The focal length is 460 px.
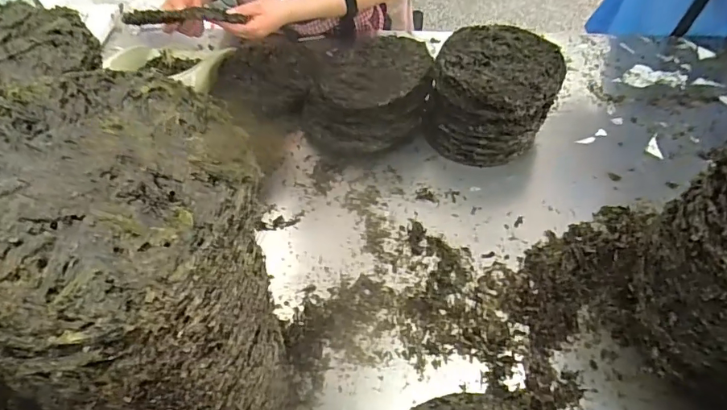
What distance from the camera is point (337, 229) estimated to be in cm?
75.6

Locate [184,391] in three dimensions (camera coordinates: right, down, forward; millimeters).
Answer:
(-135, 141, 352)

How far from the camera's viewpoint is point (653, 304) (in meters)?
0.550

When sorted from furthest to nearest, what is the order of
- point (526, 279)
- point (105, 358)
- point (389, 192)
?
point (389, 192) → point (526, 279) → point (105, 358)

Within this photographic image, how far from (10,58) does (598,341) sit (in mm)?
765

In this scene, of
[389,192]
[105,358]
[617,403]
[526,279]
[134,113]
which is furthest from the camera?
[389,192]

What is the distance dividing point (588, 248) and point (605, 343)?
0.137m

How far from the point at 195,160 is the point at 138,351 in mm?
126

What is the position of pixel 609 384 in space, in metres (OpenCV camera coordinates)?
(0.315, 0.229, 0.592)

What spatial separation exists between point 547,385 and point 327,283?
33.0 cm

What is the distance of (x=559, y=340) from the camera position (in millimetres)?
627

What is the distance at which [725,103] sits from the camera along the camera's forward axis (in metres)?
0.877

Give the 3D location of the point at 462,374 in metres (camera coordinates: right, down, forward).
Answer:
(0.130, 0.222, 0.610)

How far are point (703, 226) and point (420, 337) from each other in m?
0.359

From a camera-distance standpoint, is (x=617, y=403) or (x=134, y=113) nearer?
(x=134, y=113)

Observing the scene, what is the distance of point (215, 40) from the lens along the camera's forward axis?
3.662 feet

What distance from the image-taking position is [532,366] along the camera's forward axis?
0.614 metres

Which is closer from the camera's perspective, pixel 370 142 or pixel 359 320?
pixel 359 320

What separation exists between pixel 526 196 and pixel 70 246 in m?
0.680

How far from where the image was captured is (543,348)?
2.047 ft

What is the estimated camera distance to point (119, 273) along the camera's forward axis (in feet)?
0.873

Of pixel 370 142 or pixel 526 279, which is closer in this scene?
pixel 526 279

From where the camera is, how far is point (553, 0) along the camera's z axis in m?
2.473
